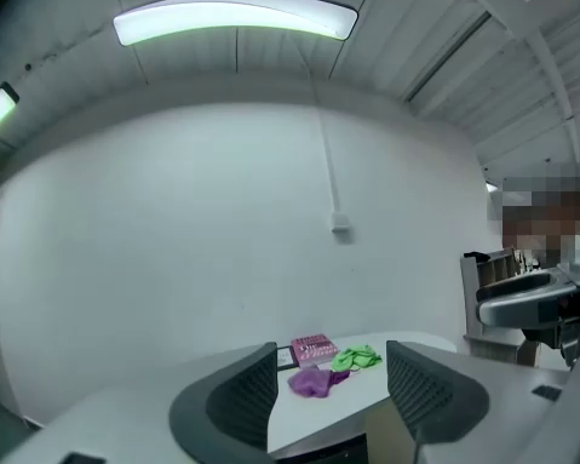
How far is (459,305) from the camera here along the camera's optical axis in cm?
82.7

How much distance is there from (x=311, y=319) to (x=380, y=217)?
25.43 inches

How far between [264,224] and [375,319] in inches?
27.77

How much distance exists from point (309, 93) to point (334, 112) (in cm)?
22.3

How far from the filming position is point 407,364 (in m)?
0.057

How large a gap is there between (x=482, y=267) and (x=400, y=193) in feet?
2.751

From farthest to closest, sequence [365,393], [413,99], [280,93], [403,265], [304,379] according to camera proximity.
[413,99], [280,93], [403,265], [304,379], [365,393]

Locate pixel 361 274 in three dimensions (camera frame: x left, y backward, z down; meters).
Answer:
(-0.343, -0.821, 0.204)

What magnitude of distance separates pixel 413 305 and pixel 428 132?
4.752ft

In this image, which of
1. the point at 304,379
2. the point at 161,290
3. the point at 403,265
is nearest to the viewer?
the point at 304,379

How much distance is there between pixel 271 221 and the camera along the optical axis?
84.6cm

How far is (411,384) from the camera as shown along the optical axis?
2.03 inches

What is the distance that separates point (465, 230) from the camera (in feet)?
3.269

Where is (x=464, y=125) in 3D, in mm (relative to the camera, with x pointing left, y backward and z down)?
(-1916, -1404, -1348)

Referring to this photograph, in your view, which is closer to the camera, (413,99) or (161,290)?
(161,290)

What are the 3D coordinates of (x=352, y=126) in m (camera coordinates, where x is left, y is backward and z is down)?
(-0.379, -1.077, -0.699)

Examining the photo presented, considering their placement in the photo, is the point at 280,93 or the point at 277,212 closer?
the point at 277,212

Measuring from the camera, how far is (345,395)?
0.326 metres

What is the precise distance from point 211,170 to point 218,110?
0.420 metres

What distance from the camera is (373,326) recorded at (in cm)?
75.3

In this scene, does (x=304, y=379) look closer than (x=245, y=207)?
Yes

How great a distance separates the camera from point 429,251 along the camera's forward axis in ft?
2.964

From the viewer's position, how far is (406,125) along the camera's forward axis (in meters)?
1.182
